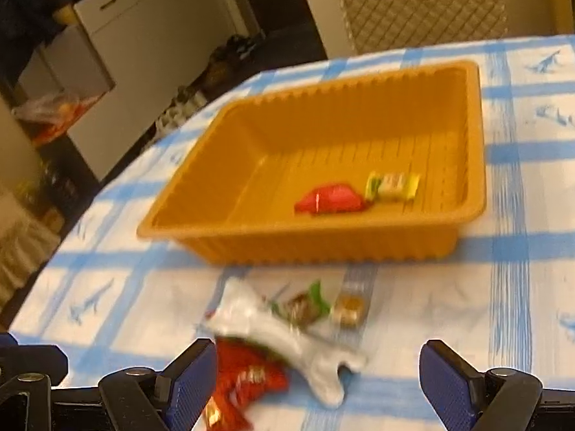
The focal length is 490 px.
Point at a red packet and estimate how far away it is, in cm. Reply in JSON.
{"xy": [330, 198], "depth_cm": 37.1}
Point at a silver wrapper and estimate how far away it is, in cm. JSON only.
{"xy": [269, 326], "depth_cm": 31.6}
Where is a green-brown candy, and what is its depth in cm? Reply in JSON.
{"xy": [307, 303], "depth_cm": 34.2}
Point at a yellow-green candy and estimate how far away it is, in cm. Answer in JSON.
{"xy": [392, 185], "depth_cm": 40.6}
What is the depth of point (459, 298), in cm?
31.9
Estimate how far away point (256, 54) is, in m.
3.057
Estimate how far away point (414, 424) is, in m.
0.264
